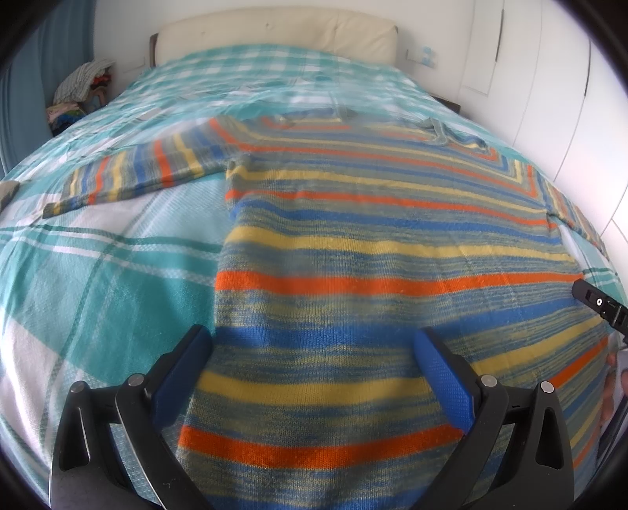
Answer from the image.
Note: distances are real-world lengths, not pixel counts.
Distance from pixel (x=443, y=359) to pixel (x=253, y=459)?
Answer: approximately 76 millimetres
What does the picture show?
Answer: A striped long-sleeved sweater is spread out on a bed with a teal and white checked cover, with a black gripper in front of it.
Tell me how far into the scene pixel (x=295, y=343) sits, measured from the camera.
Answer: approximately 93 millimetres
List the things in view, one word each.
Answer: sweater, bed, bedspread, headboard, gripper, curtain, wardrobe
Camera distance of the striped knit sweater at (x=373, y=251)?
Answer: approximately 132 millimetres
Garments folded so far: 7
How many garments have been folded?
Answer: 7 garments
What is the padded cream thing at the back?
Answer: a bed's headboard
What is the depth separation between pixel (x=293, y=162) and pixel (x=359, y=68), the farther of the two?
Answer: approximately 787 millimetres
